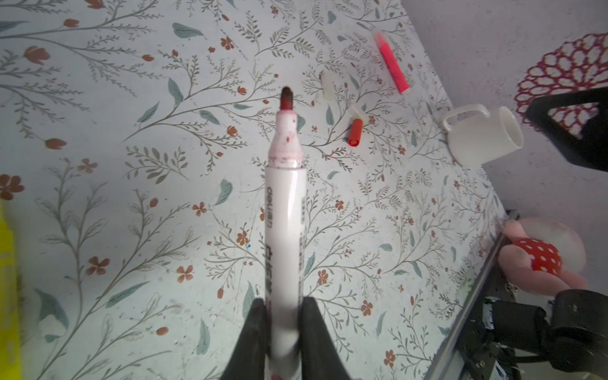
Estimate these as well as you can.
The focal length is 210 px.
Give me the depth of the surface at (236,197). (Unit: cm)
22.4 centimetres

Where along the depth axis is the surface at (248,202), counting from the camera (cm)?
22.8 centimetres

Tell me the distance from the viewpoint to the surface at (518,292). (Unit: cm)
41.8 centimetres

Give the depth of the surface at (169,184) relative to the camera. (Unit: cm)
19.9 centimetres

